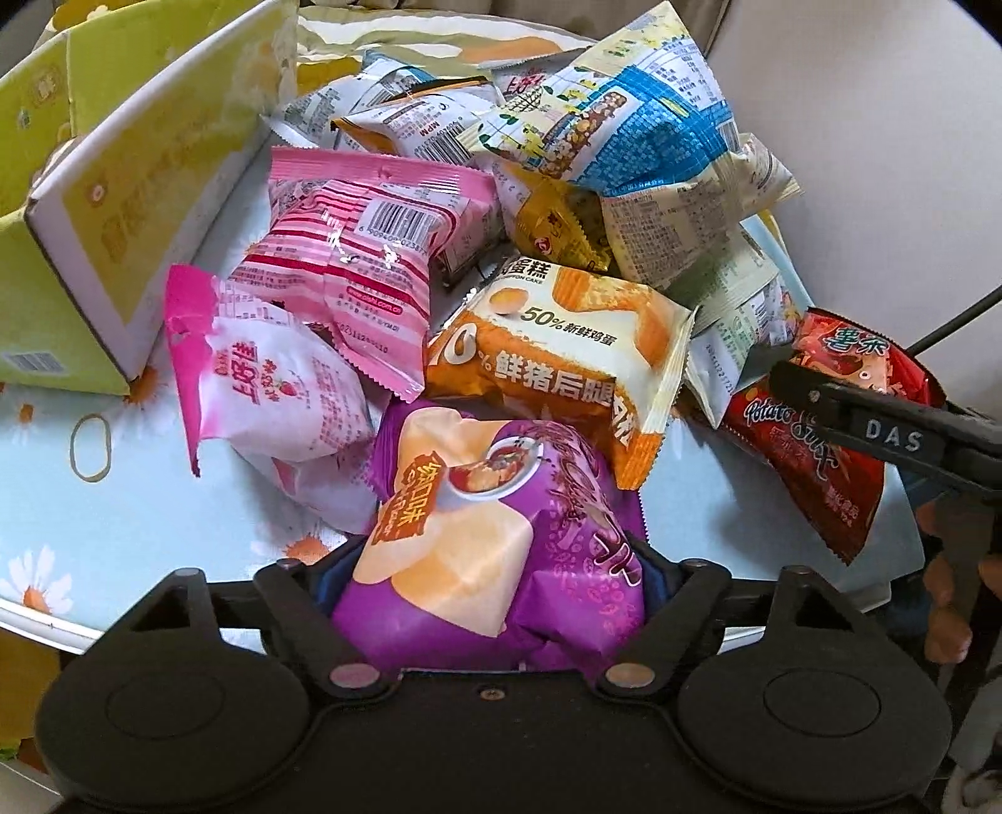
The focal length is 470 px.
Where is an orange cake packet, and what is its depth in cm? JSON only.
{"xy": [563, 351], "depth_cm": 16.6}
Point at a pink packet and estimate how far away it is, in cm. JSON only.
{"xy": [350, 263], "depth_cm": 16.3}
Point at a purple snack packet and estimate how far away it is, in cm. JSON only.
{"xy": [501, 539], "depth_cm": 10.3}
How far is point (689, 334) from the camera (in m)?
0.196
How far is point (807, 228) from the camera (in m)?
0.768
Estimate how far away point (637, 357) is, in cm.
16.7
